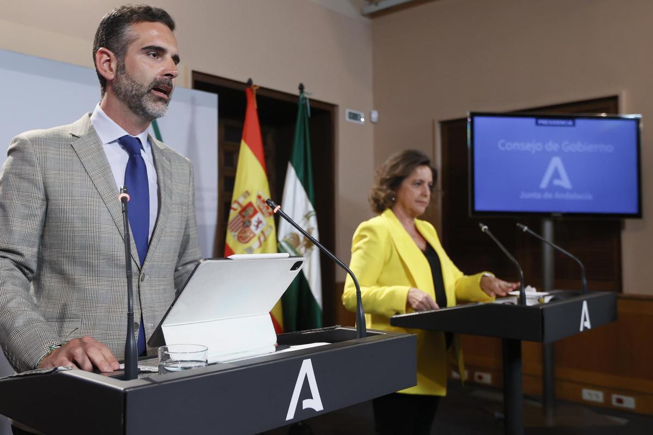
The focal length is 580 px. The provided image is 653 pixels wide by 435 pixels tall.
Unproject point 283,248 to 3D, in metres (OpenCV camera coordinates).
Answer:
(-0.31, 0.22, 4.11)

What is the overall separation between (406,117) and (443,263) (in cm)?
288

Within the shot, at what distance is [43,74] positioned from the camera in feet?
9.18

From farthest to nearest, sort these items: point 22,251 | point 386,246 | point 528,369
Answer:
1. point 528,369
2. point 386,246
3. point 22,251

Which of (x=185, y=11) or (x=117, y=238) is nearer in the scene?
(x=117, y=238)

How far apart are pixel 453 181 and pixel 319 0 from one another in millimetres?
2003

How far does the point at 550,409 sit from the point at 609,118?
211cm

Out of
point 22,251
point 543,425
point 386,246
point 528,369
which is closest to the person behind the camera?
point 22,251

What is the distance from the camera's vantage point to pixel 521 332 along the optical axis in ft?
7.52

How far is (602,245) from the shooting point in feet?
14.4

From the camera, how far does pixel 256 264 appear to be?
3.77 ft

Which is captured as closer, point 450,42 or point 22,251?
point 22,251

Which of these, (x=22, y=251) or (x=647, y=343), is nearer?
(x=22, y=251)

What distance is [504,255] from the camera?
488 cm

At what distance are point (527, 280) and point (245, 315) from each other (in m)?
3.95

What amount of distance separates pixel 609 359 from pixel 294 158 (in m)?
2.76

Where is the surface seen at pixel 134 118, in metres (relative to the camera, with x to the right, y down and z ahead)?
(-0.53, -0.27, 1.61)

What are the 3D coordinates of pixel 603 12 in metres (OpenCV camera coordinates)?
(2.09, -1.55, 4.40)

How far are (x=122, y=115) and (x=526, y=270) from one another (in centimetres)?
386

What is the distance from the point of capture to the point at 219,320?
1.19 meters

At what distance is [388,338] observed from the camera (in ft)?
4.20

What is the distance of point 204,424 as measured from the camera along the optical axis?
3.05ft

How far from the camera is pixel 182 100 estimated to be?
344cm
